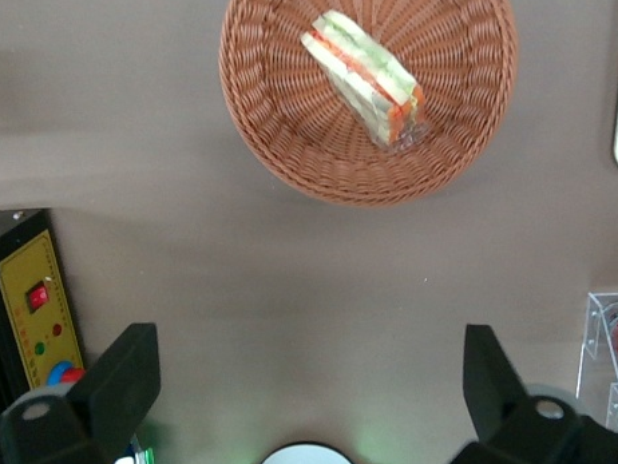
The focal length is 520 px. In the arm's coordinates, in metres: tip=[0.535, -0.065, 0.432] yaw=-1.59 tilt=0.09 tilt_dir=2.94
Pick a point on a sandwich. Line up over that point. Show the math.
Sandwich: at (361, 78)
Where the gripper would land: (346, 118)
Offset right in the picture ≈ 0.016 m
Offset up in the picture ≈ 0.051 m
Picture right, in the arm's axes = (cos(yaw), sin(yaw)) = (cos(-1.59), sin(-1.59)) = (-0.019, -1.000)
Picture up, in the arm's axes = (-sin(yaw), cos(yaw)) = (1.000, -0.019)
Move = offset right × picture right + offset up × picture up = 0.016 × (-0.019, -1.000) + 0.051 × (1.000, -0.019) = (0.051, -0.017) m
Target = tip + move = (0.535, -0.065) + (0.051, -0.017) = (0.586, -0.082) m
Length of the move = √(0.051² + (-0.017)²) = 0.054 m
Lined up already (within 0.02 m)? 0.054 ≥ 0.02, so no
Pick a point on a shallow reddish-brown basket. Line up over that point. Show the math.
Shallow reddish-brown basket: at (265, 126)
Where the gripper would land: (346, 118)
Offset right in the picture ≈ -0.086 m
Offset up in the picture ≈ -0.005 m
Picture right, in the arm's axes = (cos(yaw), sin(yaw)) = (cos(-1.59), sin(-1.59)) = (-0.019, -1.000)
Picture up, in the arm's axes = (-sin(yaw), cos(yaw)) = (1.000, -0.019)
Move = offset right × picture right + offset up × picture up = -0.086 × (-0.019, -1.000) + (-0.005) × (1.000, -0.019) = (-0.003, 0.086) m
Target = tip + move = (0.535, -0.065) + (-0.003, 0.086) = (0.532, 0.021) m
Length of the move = √((-0.003)² + 0.086²) = 0.086 m
Lined up already (within 0.02 m)? 0.086 ≥ 0.02, so no
